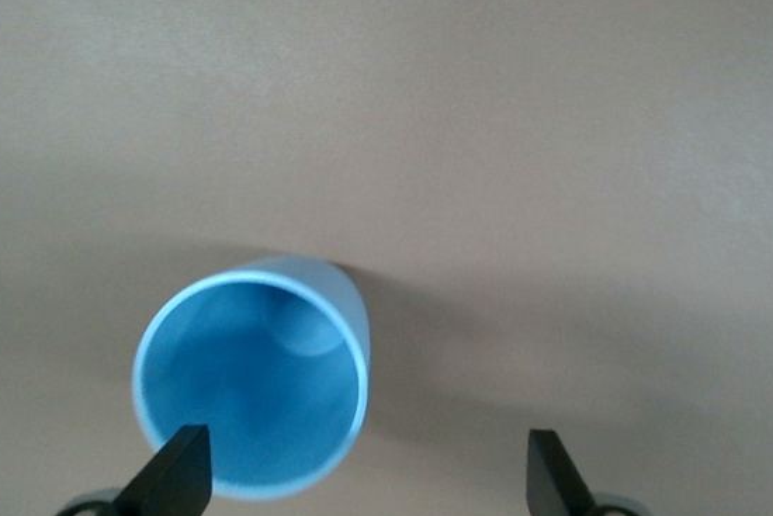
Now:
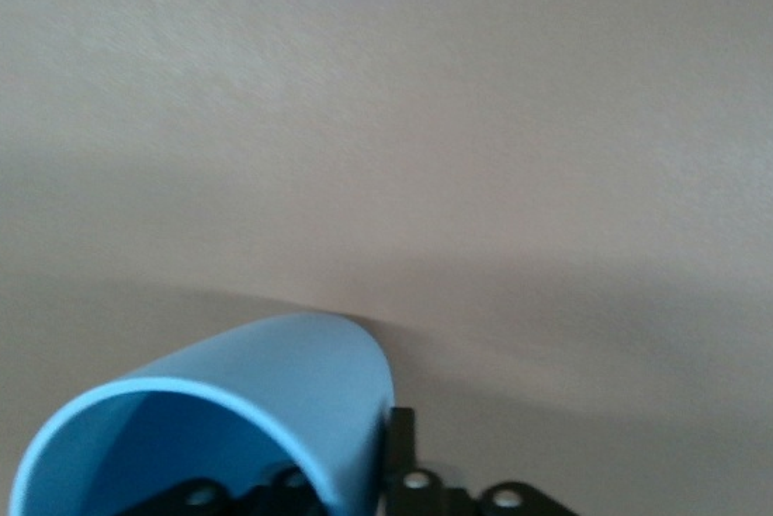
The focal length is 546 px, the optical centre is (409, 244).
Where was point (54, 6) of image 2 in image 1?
[96, 22]
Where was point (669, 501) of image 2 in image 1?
[565, 412]
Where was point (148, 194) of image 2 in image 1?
[165, 167]
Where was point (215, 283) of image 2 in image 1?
[216, 237]
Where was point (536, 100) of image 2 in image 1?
[462, 101]
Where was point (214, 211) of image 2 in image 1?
[216, 181]
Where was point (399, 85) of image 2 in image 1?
[359, 87]
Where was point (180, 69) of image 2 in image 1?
[192, 72]
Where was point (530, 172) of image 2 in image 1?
[458, 155]
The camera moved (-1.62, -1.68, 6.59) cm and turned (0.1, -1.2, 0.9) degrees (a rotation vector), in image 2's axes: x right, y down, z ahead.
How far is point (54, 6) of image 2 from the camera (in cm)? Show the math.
In image 1: (96, 22)
Lens distortion: small
With the camera's turn undone = (96, 22) rotated by (-0.1, 1.2, -0.9) degrees = (108, 30)
Shift in x = 108 - 54 = 54 px
Pixels from centre = 108 - 409 = -301 px
Depth = (focal length × move right - pixels from centre × move ahead) / shift = (546 × (-1.62) - (-301) × 6.59) / 54 = (-884.52 - (-1983.59)) / 54 = 1099.07 / 54 = 20.4 cm
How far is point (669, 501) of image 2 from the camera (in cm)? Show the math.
In image 1: (565, 412)
Lens distortion: small
With the camera's turn undone = (565, 412) rotated by (-0.1, 1.2, -0.9) degrees = (580, 412)
Shift in x = 580 - 669 = -89 px
Pixels from centre = 580 - 409 = 171 px
Depth = (focal length × move right - pixels from centre × move ahead) / shift = (546 × (-1.62) - 171 × 6.59) / (-89) = (-884.52 - 1126.89) / (-89) = -2011.41 / (-89) = 22.6 cm
